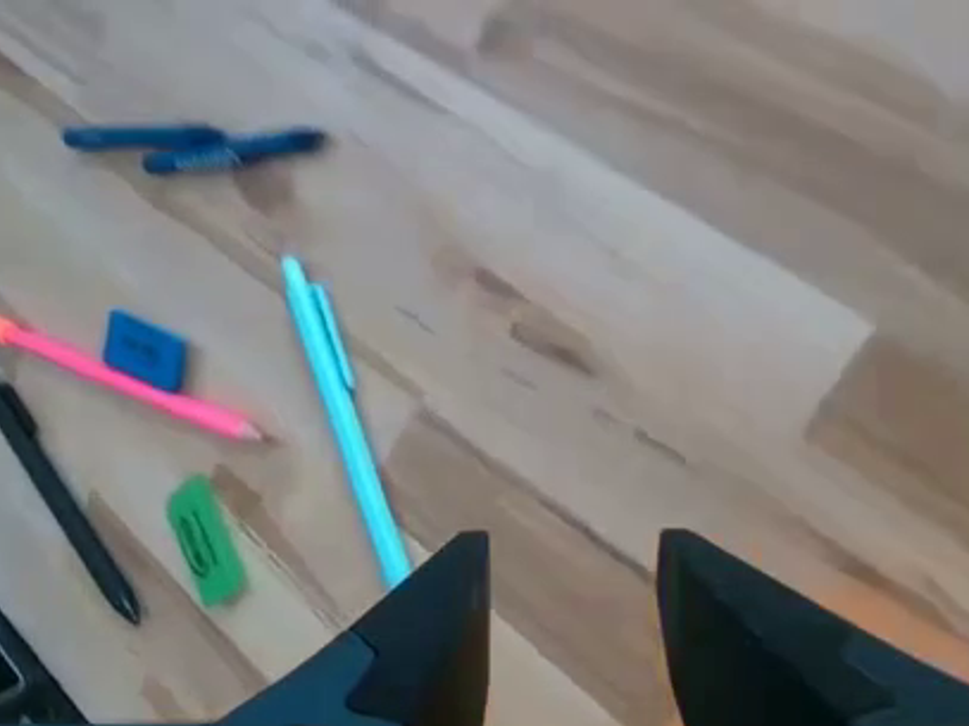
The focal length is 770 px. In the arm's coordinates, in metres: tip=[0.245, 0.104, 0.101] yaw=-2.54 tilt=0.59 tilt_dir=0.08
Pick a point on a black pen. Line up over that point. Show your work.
Black pen: pixel (1, 396)
Where the gripper would land: (763, 471)
Gap right in the image ~ -0.333 m
Gap up in the image ~ 0.014 m
Image right, in the arm's axes = (cos(yaw), sin(yaw)) = (cos(-2.54), sin(-2.54)) = (-0.824, -0.566)
Image up, in the arm's axes = (-sin(yaw), cos(yaw)) = (0.566, -0.824)
Move = gap right * image right + gap up * image up = -0.333 * (-0.824, -0.566) + 0.014 * (0.566, -0.824) = (0.282, 0.177) m
Goal = tip + move = (0.245, 0.104) + (0.282, 0.177) = (0.527, 0.281) m
Distance to move = sqrt(0.282**2 + 0.177**2) = 0.333 m
Lined up before the move (within 0.02 m)? 0.333 >= 0.02, so no
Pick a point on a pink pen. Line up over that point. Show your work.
Pink pen: pixel (1, 332)
Where the gripper would land: (763, 471)
Gap right in the image ~ -0.329 m
Gap up in the image ~ 0.044 m
Image right, in the arm's axes = (cos(yaw), sin(yaw)) = (cos(-2.54), sin(-2.54)) = (-0.824, -0.566)
Image up, in the arm's axes = (-sin(yaw), cos(yaw)) = (0.566, -0.824)
Move = gap right * image right + gap up * image up = -0.329 * (-0.824, -0.566) + 0.044 * (0.566, -0.824) = (0.296, 0.150) m
Goal = tip + move = (0.245, 0.104) + (0.296, 0.150) = (0.541, 0.254) m
Distance to move = sqrt(0.296**2 + 0.150**2) = 0.332 m
Lined up before the move (within 0.02 m)? 0.332 >= 0.02, so no
